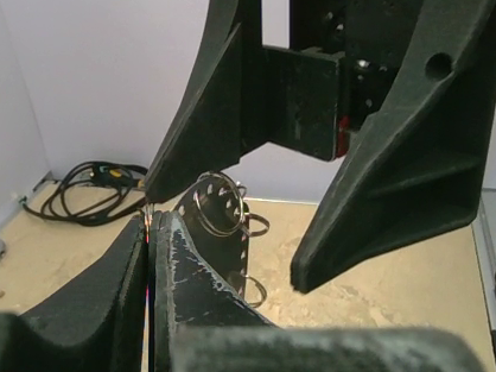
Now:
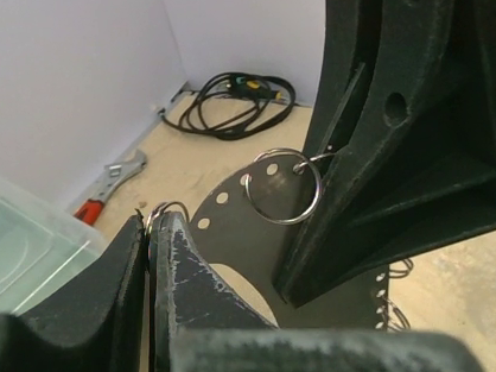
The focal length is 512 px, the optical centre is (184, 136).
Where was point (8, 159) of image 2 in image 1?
out of view
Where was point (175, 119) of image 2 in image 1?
[37, 206]
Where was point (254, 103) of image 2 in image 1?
[116, 191]
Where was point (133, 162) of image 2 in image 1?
out of view
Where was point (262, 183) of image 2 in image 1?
moved
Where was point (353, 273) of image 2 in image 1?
moved
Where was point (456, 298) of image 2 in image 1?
hidden
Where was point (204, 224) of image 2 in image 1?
moved
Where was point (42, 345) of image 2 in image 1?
on the gripper
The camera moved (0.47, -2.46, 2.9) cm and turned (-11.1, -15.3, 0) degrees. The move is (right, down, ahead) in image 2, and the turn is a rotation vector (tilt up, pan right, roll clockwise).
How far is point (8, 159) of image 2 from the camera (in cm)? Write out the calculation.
Same point in image 1: out of view, so can't triangulate
Depth by eye ~ 71.9 cm
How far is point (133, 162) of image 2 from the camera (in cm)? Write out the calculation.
Same point in image 1: out of view, so can't triangulate
Depth by eye ~ 82.7 cm
